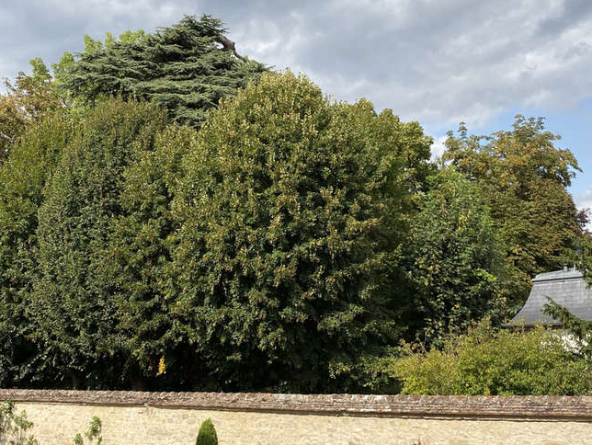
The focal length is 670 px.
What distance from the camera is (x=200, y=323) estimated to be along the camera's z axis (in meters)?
16.6

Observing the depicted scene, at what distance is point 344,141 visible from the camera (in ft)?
56.1

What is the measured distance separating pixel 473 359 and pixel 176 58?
18.2 meters

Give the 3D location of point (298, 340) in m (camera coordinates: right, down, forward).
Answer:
(0.06, 2.98, 16.66)

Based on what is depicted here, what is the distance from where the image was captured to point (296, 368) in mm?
16966

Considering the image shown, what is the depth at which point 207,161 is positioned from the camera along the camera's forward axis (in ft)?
57.7

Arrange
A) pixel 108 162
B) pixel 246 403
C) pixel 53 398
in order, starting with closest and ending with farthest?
pixel 246 403 < pixel 53 398 < pixel 108 162

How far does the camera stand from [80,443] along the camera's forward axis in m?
15.2

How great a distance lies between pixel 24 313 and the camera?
2048cm

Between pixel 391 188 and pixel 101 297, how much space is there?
947 centimetres

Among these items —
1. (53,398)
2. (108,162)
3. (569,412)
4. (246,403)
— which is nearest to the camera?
(569,412)

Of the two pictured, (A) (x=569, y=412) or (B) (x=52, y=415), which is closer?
(A) (x=569, y=412)

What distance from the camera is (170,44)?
87.8 ft

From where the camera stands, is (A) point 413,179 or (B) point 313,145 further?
(A) point 413,179

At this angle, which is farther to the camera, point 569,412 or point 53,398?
point 53,398

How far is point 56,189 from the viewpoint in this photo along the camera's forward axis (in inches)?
809

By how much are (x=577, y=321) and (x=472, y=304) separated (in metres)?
7.67

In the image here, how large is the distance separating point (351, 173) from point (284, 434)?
25.0 feet

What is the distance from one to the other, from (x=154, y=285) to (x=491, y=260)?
10573 millimetres

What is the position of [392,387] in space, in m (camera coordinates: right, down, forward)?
(2.56, 4.40, 17.56)

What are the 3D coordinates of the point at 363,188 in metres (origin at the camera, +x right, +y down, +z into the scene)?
(1.76, -0.89, 17.52)

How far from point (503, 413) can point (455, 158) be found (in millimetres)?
27664

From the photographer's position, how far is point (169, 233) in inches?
733
